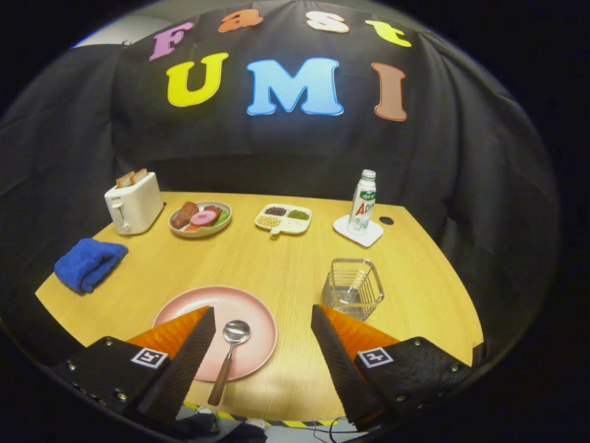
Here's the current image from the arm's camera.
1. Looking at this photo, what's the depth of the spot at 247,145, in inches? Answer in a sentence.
Along the camera's viewing axis, the spot at 247,145 is 27 inches out.
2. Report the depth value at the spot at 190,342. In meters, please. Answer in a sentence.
Along the camera's viewing axis, the spot at 190,342 is 0.08 meters out.
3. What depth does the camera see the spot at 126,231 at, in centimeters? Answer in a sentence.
The camera sees the spot at 126,231 at a depth of 42 centimeters.
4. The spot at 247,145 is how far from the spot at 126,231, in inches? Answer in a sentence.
The 3D distance between the spot at 126,231 and the spot at 247,145 comes to 21 inches.
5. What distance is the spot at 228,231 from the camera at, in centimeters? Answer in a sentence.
From the lens, the spot at 228,231 is about 54 centimeters away.
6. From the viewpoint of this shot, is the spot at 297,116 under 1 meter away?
yep
